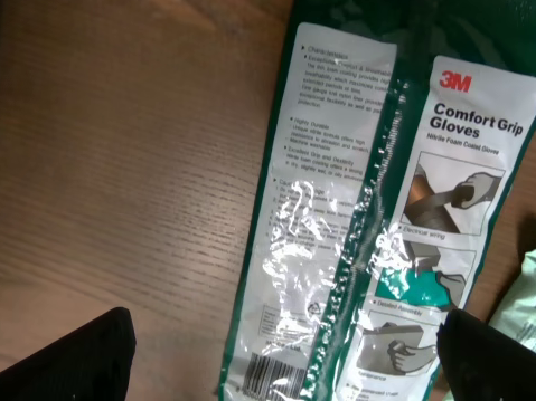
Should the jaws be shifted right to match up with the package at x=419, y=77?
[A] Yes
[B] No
[A]
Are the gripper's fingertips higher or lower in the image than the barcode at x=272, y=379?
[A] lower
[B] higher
[B]
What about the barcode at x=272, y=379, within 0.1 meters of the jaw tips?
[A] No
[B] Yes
[A]
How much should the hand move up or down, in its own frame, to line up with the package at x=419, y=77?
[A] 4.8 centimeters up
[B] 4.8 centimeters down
[A]
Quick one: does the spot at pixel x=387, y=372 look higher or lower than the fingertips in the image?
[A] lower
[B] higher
[A]
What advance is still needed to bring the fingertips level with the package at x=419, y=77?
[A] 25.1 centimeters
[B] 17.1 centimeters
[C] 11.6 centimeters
[C]
